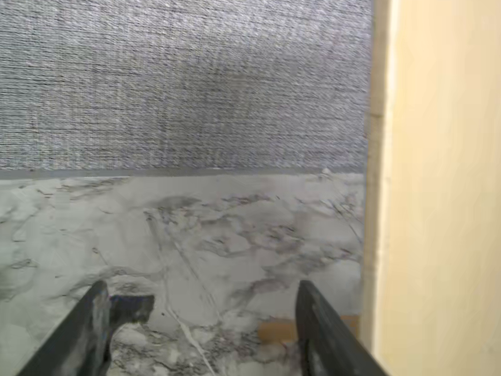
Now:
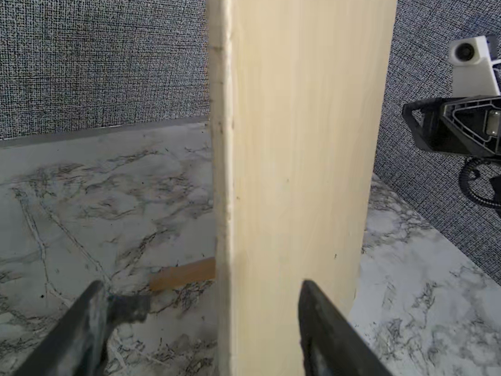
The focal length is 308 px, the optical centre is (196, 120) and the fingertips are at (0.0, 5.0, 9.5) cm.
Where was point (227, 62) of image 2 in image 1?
[386, 128]
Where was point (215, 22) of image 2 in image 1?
[377, 96]
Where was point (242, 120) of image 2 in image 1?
[395, 178]
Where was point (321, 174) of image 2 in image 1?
[473, 244]
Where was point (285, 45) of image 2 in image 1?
[435, 112]
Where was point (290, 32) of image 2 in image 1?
[441, 100]
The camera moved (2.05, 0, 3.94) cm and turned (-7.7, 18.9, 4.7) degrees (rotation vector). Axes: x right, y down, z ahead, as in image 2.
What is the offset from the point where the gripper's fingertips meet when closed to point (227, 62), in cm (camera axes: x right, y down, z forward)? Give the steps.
Match in image 1: (386, 128)
Lens distortion: small
With the camera's turn undone = (386, 128) rotated by (7.7, -18.9, -4.7) degrees = (265, 78)
Parallax in x = 265 - 227 = 38 px
Pixels from centre = 265 - 196 = 69 px
Depth = (focal length × move right - pixels from centre × move ahead) / parallax = (308 × 2.05 - 69 × 3.94) / 38 = (631.4 - 271.86) / 38 = 359.54 / 38 = 9.5 cm
Right of the camera = (x - centre x) × depth / focal length = (227 - 196) × 9.5 / 308 = 1.0 cm
Down from the camera = (y - centre y) × depth / focal length = (62 - 120) × 9.5 / 308 = -1.8 cm
Offset = (right, down, depth) - fingertips = (1.0, -1.8, 9.5) - (0.0, 5.0, 9.5) = (1.0, -6.8, 0.0) cm
Would the fingertips close on that exact spot? no
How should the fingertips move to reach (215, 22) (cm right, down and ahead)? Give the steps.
Match in image 1: (377, 96)
Lens distortion: small
With the camera's turn undone = (377, 96) rotated by (7.7, -18.9, -4.7) degrees = (257, 49)
Parallax in x = 257 - 215 = 42 px
Pixels from centre = 257 - 196 = 61 px
Depth = (focal length × move right - pixels from centre × move ahead) / parallax = (308 × 2.05 - 61 × 3.94) / 42 = (631.4 - 240.34) / 42 = 391.06 / 42 = 9.3 cm
Right of the camera ≈ 0.6 cm
Down from the camera ≈ -2.8 cm
Offset = (right, down, depth) - fingertips = (0.6, -2.8, 9.3) - (0.0, 5.0, 9.5) = (0.6, -7.8, -0.2) cm
Would the fingertips close on that exact spot? no
